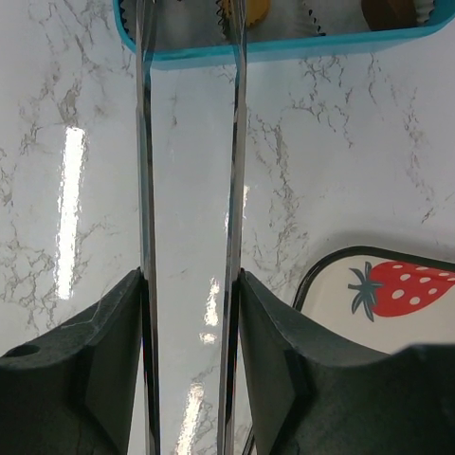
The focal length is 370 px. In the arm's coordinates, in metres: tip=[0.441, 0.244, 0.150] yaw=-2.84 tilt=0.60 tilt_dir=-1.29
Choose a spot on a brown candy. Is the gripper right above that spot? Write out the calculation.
Brown candy: pixel (384, 14)
Spot straight below the gripper: (188, 209)
Gap right in the picture ≈ 0.121 m
Gap up in the picture ≈ 0.126 m
Picture right, in the arm's axes = (cos(yaw), sin(yaw)) = (cos(-2.84), sin(-2.84)) = (-0.955, -0.297)
Picture up, in the arm's axes = (-sin(yaw), cos(yaw)) = (0.297, -0.955)
Move = gap right · picture right + gap up · picture up = 0.121 · (-0.955, -0.297) + 0.126 · (0.297, -0.955) = (-0.078, -0.156) m
Target = tip + move = (0.441, 0.244) + (-0.078, -0.156) = (0.363, 0.088) m
Length of the move = √((-0.078)² + (-0.156)²) = 0.174 m
Lined up (within 0.02 m)? 0.174 ≥ 0.02, so no
